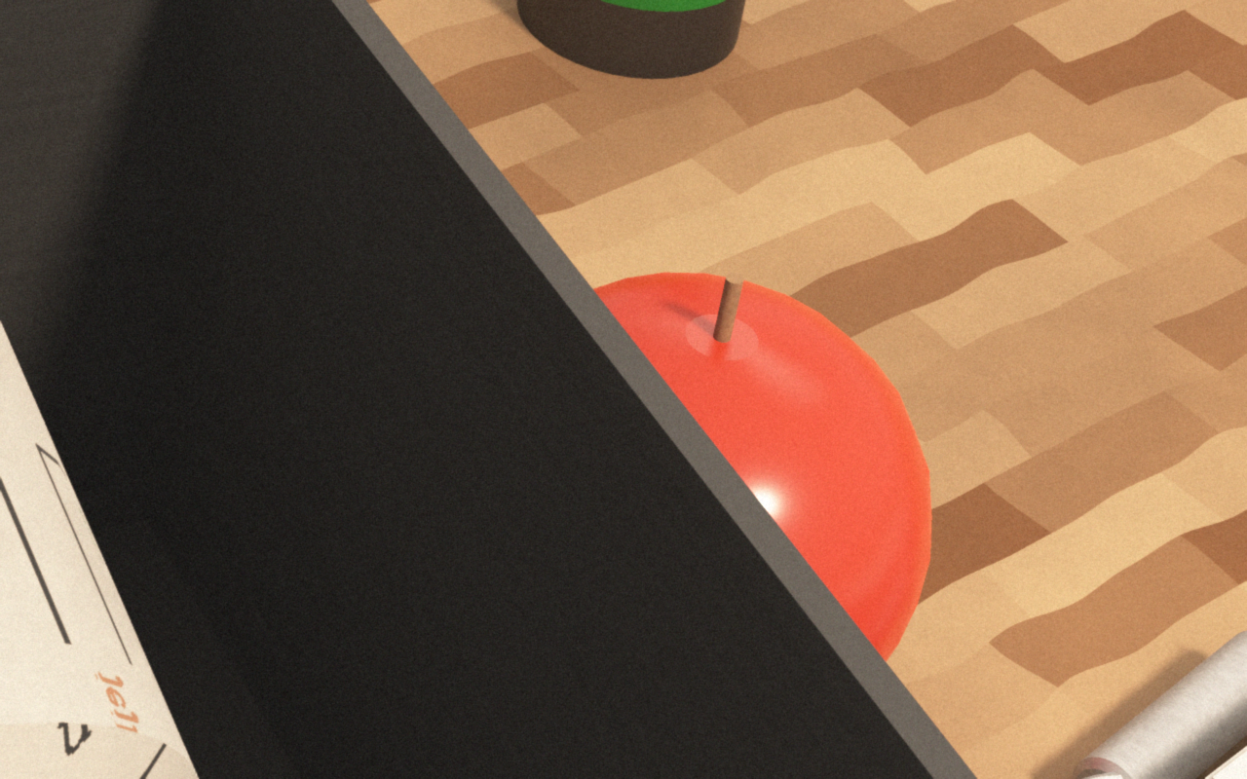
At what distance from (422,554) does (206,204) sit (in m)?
0.071

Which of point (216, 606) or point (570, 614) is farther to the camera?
point (216, 606)

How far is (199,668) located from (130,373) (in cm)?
4.4

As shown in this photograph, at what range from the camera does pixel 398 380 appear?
0.429 metres

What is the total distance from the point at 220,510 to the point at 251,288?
1.63 inches

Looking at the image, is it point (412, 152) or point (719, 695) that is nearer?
point (719, 695)

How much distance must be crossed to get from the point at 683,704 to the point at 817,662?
3.1cm

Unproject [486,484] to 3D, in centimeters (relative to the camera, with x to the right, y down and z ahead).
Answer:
(-1.6, 1.1, 41.2)

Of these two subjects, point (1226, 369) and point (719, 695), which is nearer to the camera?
point (719, 695)

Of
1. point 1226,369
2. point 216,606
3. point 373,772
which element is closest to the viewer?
point 373,772

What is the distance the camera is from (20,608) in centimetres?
28.7

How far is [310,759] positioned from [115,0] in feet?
0.353

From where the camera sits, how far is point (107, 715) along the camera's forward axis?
11.32 inches

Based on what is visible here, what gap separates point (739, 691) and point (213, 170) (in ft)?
0.458

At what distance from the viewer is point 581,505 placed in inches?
15.37

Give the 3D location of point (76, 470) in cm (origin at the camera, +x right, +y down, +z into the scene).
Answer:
(-8.0, 1.2, 50.8)

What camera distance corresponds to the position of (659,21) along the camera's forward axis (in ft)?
2.086

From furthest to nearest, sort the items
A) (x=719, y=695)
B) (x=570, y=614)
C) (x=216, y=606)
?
(x=216, y=606), (x=570, y=614), (x=719, y=695)

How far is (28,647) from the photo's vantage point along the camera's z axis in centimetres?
28.4

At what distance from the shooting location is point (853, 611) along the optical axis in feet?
1.545

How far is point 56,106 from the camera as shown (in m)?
0.465

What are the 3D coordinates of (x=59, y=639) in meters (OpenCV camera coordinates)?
(-0.047, 0.021, 0.288)

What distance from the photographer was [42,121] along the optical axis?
0.465 meters
